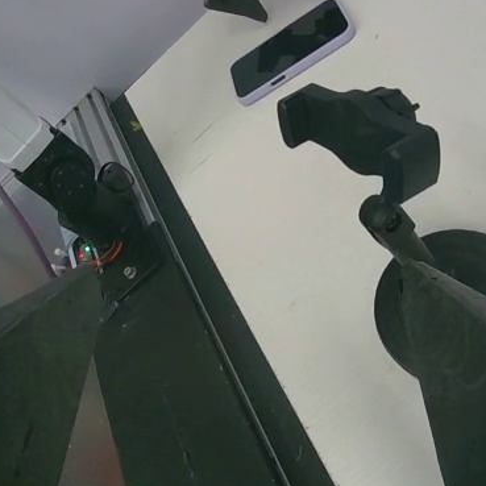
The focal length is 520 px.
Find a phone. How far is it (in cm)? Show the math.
Position in the image: (324, 30)
Endpoints: (236, 87), (345, 16)
Apparent size = sqrt((345 - 236)**2 + (87 - 16)**2) = 130 px
Physical size ~ 14.4 cm
Distance from the camera = focal length * physical size / apparent size = 520 * 14.4 / 130 = 57.6 cm
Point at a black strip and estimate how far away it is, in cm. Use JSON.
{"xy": [310, 481], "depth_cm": 36.1}
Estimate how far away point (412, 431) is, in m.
0.339
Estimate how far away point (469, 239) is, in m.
0.367
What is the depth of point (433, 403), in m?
0.124
